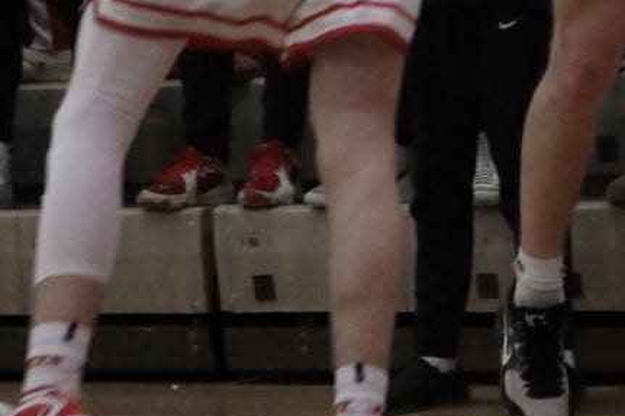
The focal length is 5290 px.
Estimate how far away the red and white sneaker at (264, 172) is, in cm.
1299.2
